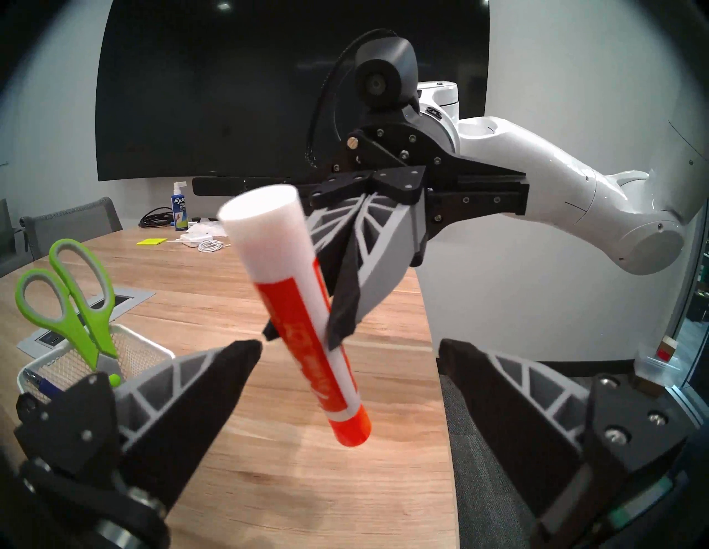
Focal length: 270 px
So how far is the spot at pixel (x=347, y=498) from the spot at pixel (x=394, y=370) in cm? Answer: 16.4
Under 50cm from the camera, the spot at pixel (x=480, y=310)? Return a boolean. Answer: False
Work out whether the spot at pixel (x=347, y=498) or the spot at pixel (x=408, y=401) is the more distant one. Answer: spot at pixel (x=408, y=401)
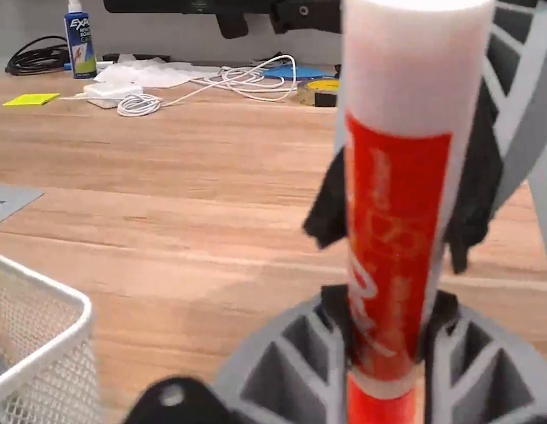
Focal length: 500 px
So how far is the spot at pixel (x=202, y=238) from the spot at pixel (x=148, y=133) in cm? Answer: 33.1
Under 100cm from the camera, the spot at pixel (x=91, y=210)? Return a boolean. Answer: True
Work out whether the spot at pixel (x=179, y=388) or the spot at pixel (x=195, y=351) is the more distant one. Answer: spot at pixel (x=195, y=351)
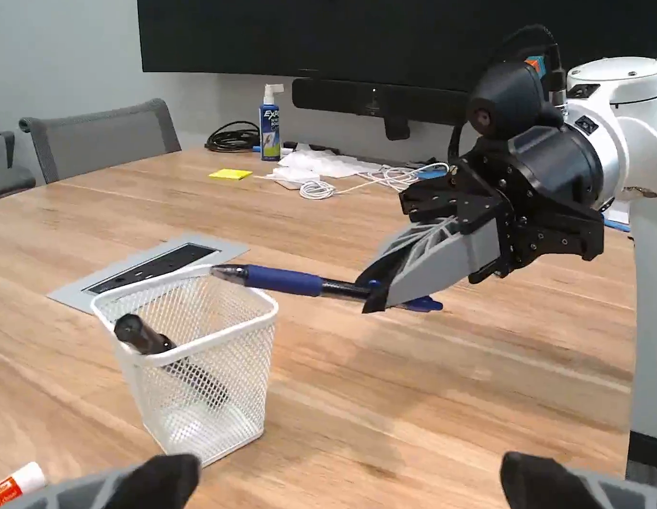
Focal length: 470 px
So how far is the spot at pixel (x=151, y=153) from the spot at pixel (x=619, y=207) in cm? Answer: 122.5
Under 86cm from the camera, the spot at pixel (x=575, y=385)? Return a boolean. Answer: True
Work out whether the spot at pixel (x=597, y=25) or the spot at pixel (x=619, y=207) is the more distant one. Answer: spot at pixel (x=619, y=207)
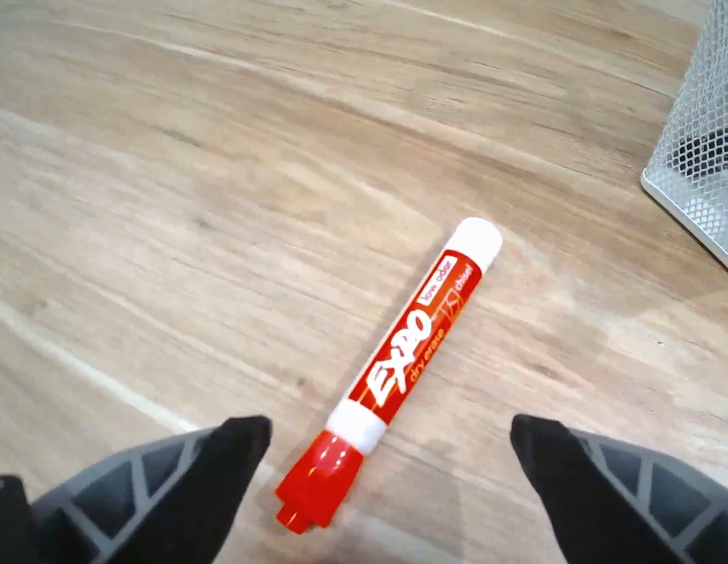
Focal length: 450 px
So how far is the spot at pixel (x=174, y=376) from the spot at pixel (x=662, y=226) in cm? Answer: 20.8
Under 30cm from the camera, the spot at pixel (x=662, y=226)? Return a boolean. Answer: True
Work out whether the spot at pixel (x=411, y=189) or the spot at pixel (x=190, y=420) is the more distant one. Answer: spot at pixel (x=411, y=189)
